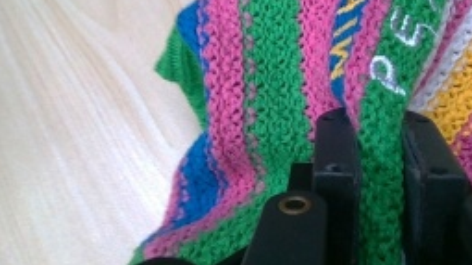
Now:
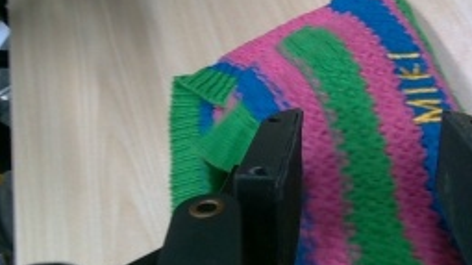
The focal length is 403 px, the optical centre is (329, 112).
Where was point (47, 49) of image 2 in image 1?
out of view
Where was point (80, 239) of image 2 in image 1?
out of view
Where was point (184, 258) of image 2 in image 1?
on the gripper
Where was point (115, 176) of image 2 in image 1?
out of view
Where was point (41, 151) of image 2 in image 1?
out of view
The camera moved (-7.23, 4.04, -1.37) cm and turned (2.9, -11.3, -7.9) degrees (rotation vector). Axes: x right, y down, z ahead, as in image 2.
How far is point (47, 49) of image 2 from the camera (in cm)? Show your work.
In image 1: out of view, so can't triangulate
Estimated depth ~ 27.7 cm
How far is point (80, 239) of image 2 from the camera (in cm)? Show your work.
In image 1: out of view, so can't triangulate
Estimated depth ~ 20.3 cm
